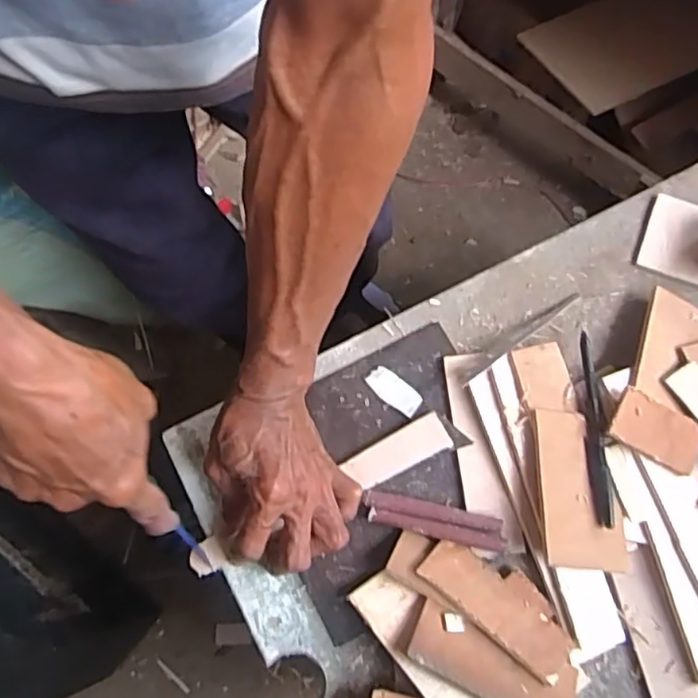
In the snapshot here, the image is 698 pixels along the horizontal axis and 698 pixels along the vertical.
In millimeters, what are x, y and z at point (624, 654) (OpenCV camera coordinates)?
(195, 216, 429)

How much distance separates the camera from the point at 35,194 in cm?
52.9

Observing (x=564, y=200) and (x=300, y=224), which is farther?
(x=564, y=200)

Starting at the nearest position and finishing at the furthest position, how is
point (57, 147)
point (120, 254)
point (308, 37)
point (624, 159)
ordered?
point (308, 37) < point (57, 147) < point (120, 254) < point (624, 159)

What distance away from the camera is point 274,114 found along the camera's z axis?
0.294 m

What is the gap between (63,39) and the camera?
40.3 cm

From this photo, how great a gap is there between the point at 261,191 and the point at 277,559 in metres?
0.245

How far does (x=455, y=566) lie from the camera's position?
428 mm

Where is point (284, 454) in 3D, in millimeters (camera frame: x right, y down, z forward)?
(-43, 70, 410)

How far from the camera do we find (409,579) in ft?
1.386

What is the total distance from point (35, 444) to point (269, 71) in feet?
0.656

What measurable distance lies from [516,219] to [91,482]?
3.406 feet

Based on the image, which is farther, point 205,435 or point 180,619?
point 180,619

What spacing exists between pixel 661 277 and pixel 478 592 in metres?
0.304

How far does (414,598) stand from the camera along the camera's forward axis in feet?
1.393

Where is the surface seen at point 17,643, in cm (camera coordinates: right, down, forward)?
(-30.2, 26.9, 55.6)

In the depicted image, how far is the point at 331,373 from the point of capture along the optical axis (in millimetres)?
497

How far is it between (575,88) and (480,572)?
38.86 inches

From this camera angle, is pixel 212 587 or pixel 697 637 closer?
pixel 697 637

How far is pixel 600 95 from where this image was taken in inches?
43.80

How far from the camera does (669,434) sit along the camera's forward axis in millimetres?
455

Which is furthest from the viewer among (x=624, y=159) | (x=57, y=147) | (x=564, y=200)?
(x=564, y=200)

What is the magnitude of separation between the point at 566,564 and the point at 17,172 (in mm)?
517
